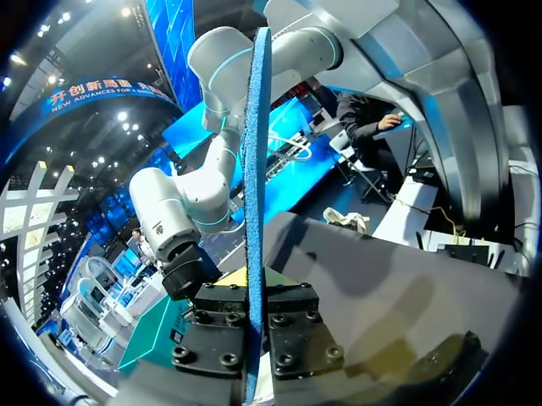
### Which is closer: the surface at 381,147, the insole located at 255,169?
insole located at 255,169

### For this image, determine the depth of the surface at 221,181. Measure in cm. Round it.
41

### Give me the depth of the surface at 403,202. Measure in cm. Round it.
61

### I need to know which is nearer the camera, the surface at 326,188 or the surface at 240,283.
surface at 240,283

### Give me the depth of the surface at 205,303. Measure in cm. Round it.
7

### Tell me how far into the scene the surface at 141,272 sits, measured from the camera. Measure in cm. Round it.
423

